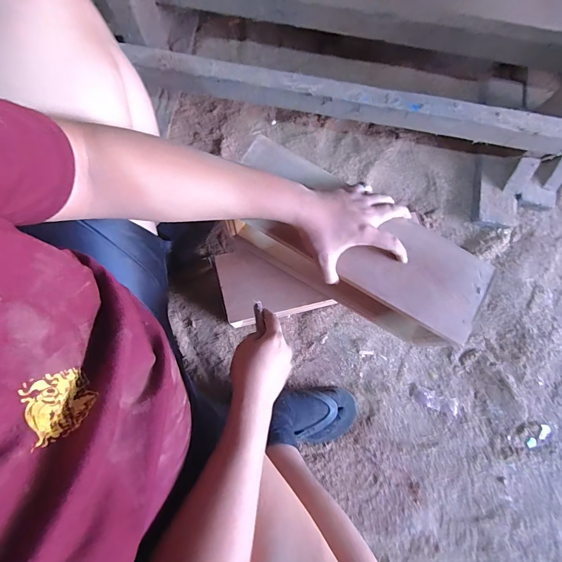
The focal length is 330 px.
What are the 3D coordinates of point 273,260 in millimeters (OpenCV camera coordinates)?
(-13, -37, 602)

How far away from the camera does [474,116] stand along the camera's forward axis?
22.83 inches

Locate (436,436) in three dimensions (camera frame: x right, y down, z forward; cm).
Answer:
(33.0, 32.9, 70.5)

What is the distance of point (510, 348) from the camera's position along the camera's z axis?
741 mm

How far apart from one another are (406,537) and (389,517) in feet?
0.17

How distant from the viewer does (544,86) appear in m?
0.76

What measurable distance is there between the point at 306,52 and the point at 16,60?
2.216ft

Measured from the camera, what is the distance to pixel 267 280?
0.60m

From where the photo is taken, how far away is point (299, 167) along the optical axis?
19.26 inches

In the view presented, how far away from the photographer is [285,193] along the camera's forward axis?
39.3 centimetres

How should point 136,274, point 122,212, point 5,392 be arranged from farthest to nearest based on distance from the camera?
point 136,274 > point 122,212 > point 5,392

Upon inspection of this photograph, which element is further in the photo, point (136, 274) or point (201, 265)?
point (201, 265)

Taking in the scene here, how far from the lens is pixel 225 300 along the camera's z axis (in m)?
0.61

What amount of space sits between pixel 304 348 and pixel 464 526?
0.49 meters

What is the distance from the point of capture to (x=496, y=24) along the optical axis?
617 mm

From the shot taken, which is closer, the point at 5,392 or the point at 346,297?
the point at 5,392

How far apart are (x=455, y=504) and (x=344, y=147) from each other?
81.7 centimetres

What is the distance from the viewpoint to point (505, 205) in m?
0.74

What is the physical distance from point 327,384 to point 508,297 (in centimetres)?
45.1

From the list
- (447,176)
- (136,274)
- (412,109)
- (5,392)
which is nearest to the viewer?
(5,392)

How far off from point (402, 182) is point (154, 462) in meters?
0.76

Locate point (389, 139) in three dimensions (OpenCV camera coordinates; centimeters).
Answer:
(25.6, -33.4, 78.5)

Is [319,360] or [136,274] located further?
[319,360]
